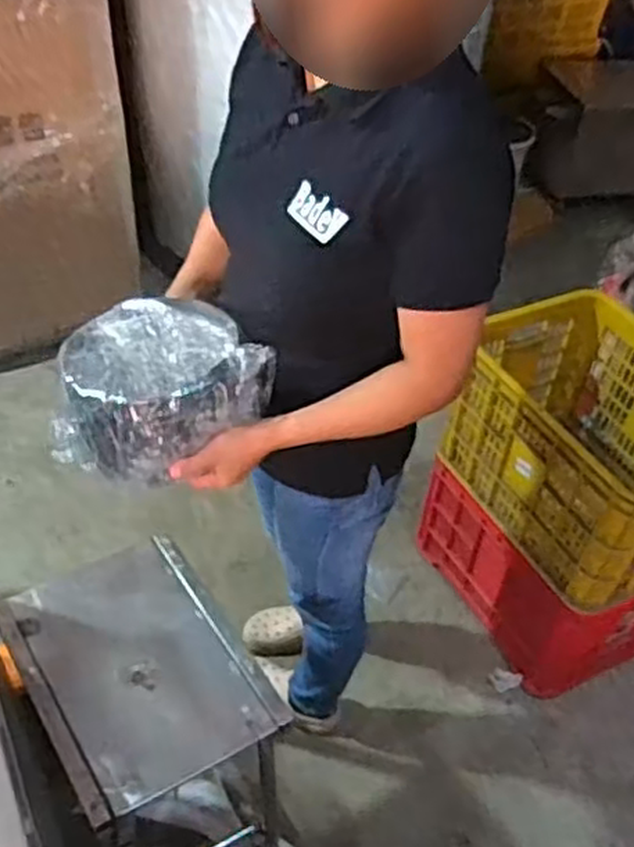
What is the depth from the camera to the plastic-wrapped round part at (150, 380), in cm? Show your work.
Edges: (58, 391), (272, 391)
True size across the line of sight ≈ 24.8 cm
Apparent size = 272 - 58 = 214 px
Focal length ≈ 820 px
Distance = focal length · true size / apparent size = 820 · 24.8 / 214 = 95.0 cm
